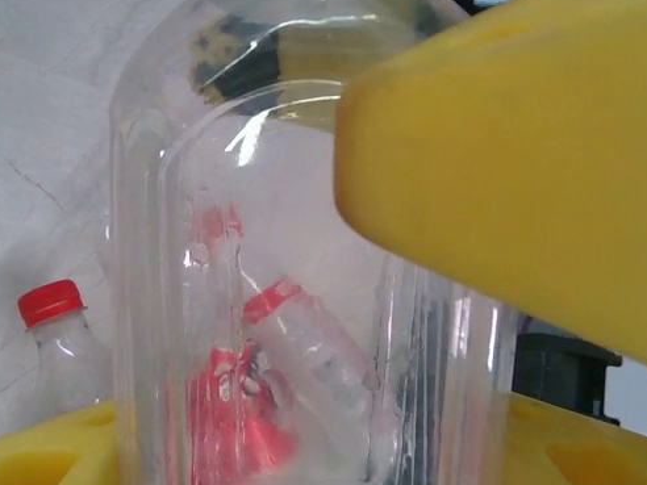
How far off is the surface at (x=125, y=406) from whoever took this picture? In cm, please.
7.4 centimetres
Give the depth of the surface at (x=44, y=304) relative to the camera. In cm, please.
25.6 centimetres
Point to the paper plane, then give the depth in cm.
Not visible
